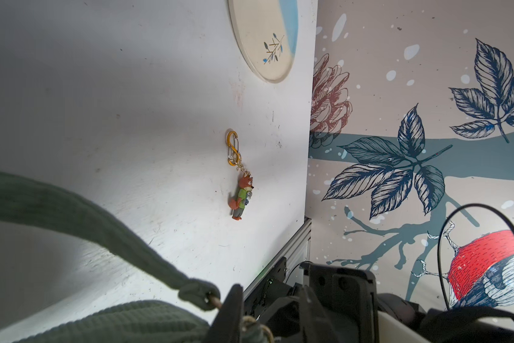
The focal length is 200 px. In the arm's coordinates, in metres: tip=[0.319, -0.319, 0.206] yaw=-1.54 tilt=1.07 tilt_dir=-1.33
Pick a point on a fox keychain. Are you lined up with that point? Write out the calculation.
Fox keychain: pixel (237, 203)
Where the gripper would land if it went straight down: (89, 208)
Offset right in the image ≈ 0.186 m
Offset up in the image ≈ -0.061 m, ignoring height (the point only appears above the landing spot because of the viewpoint)
Image right, in the arm's axes = (cos(yaw), sin(yaw)) = (cos(-1.54), sin(-1.54)) = (0.031, -1.000)
Image up, in the arm's axes = (-sin(yaw), cos(yaw)) = (1.000, 0.031)
Move = offset right × image right + offset up × image up = 0.186 × (0.031, -1.000) + (-0.061) × (1.000, 0.031) = (-0.055, -0.188) m
Goal = tip + move = (0.319, -0.319) + (-0.055, -0.188) = (0.264, -0.507) m
Length of the move = √((-0.055)² + (-0.188)²) = 0.196 m
Lined up (within 0.02 m)? 0.196 ≥ 0.02, so no
